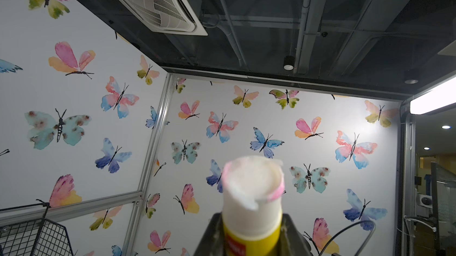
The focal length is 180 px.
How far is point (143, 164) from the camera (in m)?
0.844
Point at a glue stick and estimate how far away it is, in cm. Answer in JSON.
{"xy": [249, 205], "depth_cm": 6.5}
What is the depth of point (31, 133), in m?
0.468
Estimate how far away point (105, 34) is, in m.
0.602
